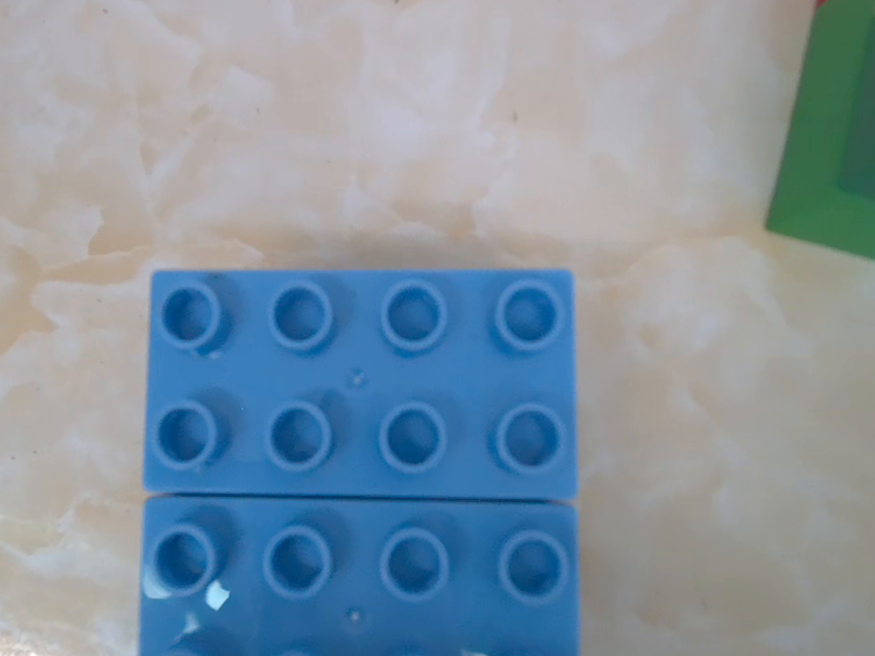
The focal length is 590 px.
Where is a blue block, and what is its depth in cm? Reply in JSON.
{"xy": [330, 618], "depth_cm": 8.1}
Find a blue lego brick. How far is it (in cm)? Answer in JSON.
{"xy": [330, 381], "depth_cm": 8.4}
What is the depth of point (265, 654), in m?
0.081
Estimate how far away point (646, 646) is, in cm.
12.0
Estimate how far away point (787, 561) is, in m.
0.120
